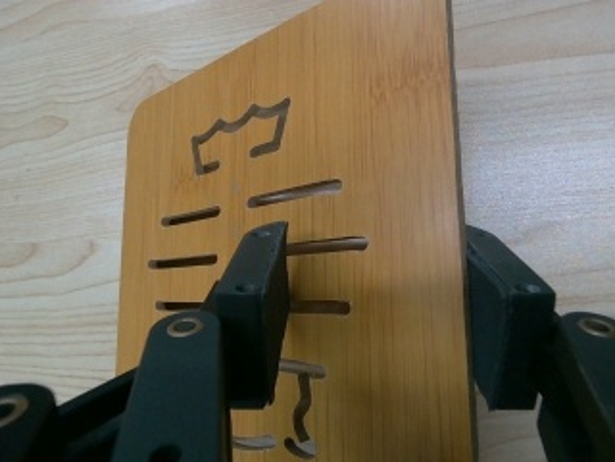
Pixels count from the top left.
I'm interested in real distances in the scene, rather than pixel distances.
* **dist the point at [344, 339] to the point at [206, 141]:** 8.5cm
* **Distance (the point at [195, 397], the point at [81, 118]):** 18.0cm
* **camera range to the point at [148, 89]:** 18.5cm
